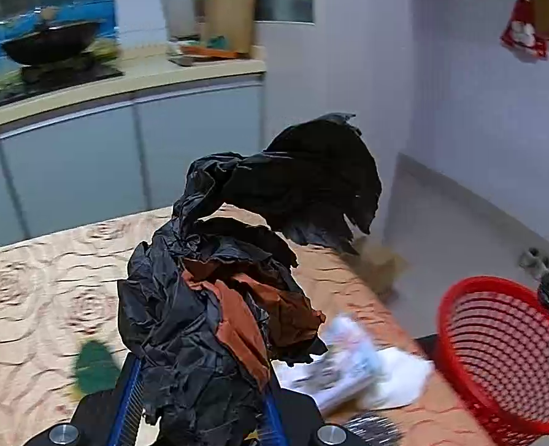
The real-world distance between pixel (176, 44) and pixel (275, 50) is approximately 0.5 m.
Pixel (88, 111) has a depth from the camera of 0.8 m.
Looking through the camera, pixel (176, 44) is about 1.3 m away.
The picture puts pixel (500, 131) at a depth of 1.8 m.
